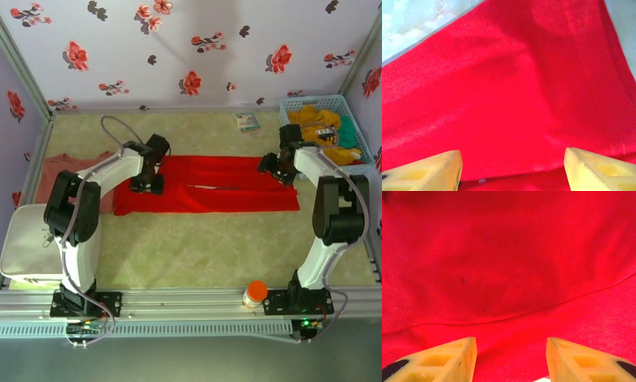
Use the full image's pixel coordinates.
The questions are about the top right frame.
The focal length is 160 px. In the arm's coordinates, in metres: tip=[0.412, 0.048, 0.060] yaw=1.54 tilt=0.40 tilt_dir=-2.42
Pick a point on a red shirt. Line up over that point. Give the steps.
Red shirt: at (501, 100)
Going straight down, the gripper lands at: (525, 131)
Gap right in the picture ~ -0.022 m
Gap up in the picture ~ 0.026 m
Picture right, in the arm's axes = (cos(yaw), sin(yaw)) = (cos(1.54), sin(1.54)) = (0.031, 1.000)
Picture up, in the arm's axes = (-sin(yaw), cos(yaw)) = (-1.000, 0.031)
Move = gap right * picture right + gap up * picture up = -0.022 * (0.031, 1.000) + 0.026 * (-1.000, 0.031) = (-0.027, -0.021) m
Target = tip + move = (0.412, 0.048) + (-0.027, -0.021) = (0.385, 0.027) m
Length of the move = sqrt((-0.027)**2 + (-0.021)**2) = 0.034 m
Lined up to begin with (within 0.02 m)? 0.034 >= 0.02, so no
